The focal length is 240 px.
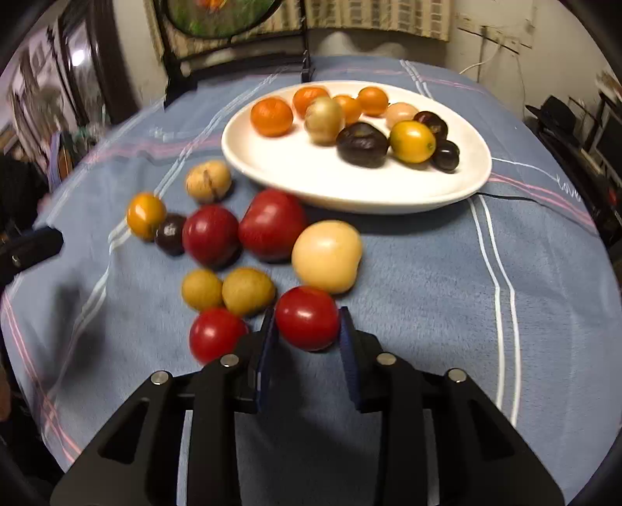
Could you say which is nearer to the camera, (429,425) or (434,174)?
(429,425)

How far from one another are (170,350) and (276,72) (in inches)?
22.97

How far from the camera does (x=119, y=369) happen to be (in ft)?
0.35

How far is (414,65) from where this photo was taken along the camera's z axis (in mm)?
393

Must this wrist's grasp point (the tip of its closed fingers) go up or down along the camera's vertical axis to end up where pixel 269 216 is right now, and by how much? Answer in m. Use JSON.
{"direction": "up", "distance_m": 0.057}

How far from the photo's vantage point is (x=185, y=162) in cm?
23.4

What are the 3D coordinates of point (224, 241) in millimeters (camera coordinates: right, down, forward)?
(-49, -8, 134)

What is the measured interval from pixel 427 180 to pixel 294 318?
155 mm

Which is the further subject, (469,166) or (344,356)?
(469,166)

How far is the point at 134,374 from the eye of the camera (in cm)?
10.6

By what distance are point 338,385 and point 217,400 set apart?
6.6cm

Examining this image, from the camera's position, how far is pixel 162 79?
3.138 ft

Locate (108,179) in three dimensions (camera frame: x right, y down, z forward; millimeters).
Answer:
(-290, -109, 244)

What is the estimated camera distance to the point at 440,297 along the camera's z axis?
0.12 meters

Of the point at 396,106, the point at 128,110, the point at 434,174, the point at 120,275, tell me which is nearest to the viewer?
the point at 120,275

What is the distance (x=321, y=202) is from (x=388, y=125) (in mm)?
161

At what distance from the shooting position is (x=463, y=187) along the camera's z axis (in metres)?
0.14

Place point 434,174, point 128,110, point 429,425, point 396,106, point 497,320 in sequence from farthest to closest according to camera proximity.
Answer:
point 128,110 → point 396,106 → point 434,174 → point 497,320 → point 429,425

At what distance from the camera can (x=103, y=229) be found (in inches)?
7.38

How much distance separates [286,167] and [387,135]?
0.12 m

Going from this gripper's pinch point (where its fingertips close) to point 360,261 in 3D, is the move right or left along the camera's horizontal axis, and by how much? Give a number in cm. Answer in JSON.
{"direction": "right", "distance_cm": 3.0}

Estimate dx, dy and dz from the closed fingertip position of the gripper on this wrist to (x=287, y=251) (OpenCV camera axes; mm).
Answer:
(-13, -38, 6)

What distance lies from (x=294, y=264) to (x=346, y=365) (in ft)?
0.19

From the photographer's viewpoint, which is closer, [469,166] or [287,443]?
[287,443]

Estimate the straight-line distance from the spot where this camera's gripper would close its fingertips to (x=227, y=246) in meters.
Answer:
0.07

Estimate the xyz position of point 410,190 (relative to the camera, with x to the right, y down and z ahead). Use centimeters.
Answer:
(7.8, -4.9, 16.6)

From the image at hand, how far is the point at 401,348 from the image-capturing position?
0.359 ft
